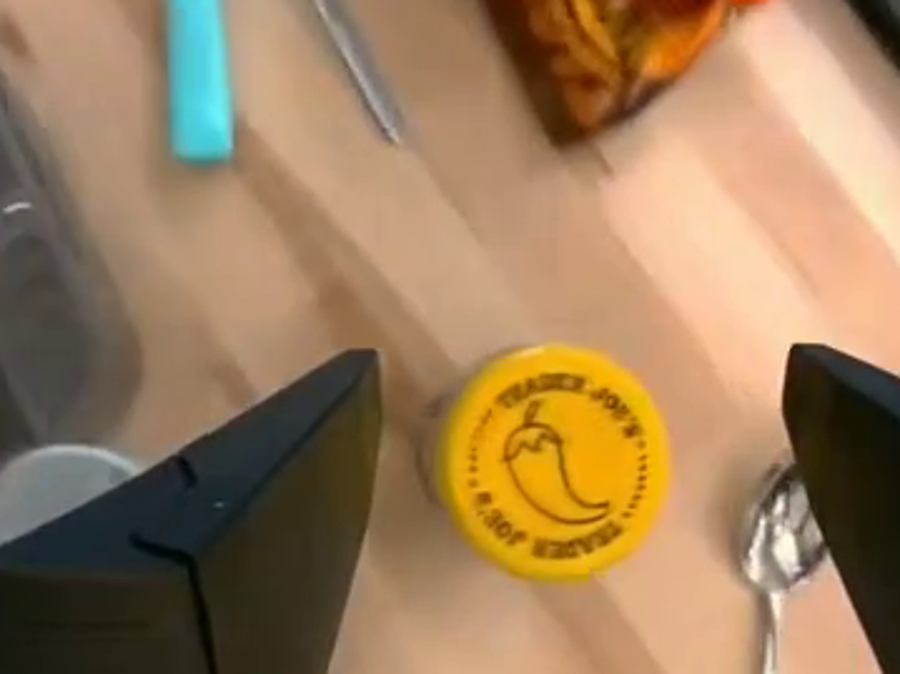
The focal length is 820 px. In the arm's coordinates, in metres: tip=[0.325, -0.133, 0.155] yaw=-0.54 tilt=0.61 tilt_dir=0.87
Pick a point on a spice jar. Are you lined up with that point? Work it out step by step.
Spice jar: at (550, 457)
Going straight down, the gripper lands at: (541, 411)
Offset right in the image ≈ 0.002 m
Offset up in the image ≈ -0.009 m
Image right, in the arm's axes = (cos(yaw), sin(yaw)) = (cos(-0.54), sin(-0.54)) = (0.858, -0.514)
Image up, in the arm's axes = (-sin(yaw), cos(yaw)) = (0.514, 0.858)
Move = offset right × image right + offset up × image up = 0.002 × (0.858, -0.514) + (-0.009) × (0.514, 0.858) = (-0.003, -0.009) m
Target = tip + move = (0.325, -0.133) + (-0.003, -0.009) = (0.322, -0.142) m
Distance to move = √((-0.003)² + (-0.009)²) = 0.009 m
Lined up (within 0.02 m)? 0.009 < 0.02, so yes
